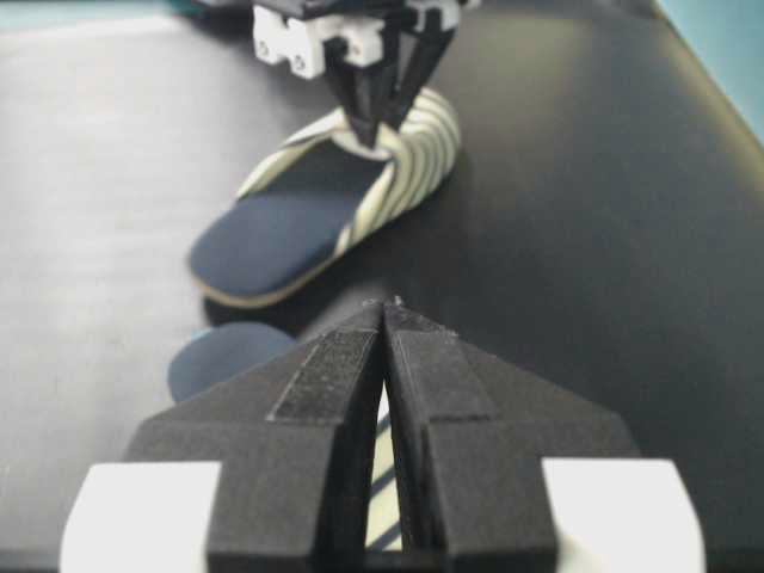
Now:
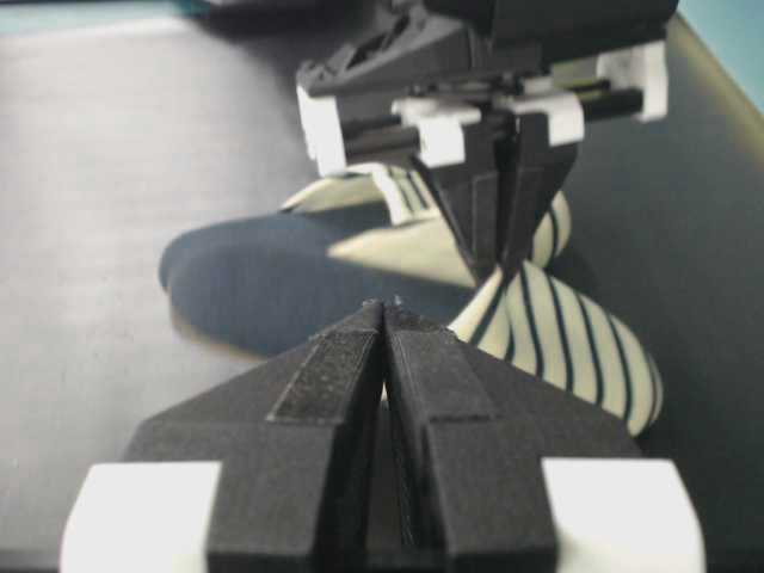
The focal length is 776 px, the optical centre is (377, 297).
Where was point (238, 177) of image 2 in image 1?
[231, 179]
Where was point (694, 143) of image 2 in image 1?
[684, 150]
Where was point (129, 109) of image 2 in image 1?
[123, 109]
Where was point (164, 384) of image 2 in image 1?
[156, 389]
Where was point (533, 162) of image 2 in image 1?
moved
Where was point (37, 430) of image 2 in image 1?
[30, 434]
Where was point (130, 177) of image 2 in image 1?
[124, 178]
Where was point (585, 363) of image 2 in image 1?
moved
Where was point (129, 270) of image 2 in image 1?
[122, 273]
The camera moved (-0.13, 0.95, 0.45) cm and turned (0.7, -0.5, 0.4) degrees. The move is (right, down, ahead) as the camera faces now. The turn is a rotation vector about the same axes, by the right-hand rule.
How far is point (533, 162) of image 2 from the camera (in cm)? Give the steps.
Match in image 1: it moved, so can't triangulate
Depth by eye: about 30.3 cm
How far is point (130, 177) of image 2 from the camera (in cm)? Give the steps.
Match in image 1: (124, 178)
Lens distortion: small
With the camera's turn undone = (124, 178) rotated by (-0.7, 0.5, -0.4) degrees = (131, 190)
Disparity in y = 190 - 177 = 13 px
Pixels from centre = 190 - 297 = -107 px
Depth = (focal length * move down - pixels from centre * move ahead) / disparity = (776 * 0.95 - (-107) * 0.45) / 13 = (737.2 - (-48.15)) / 13 = 785.35 / 13 = 60.4 cm
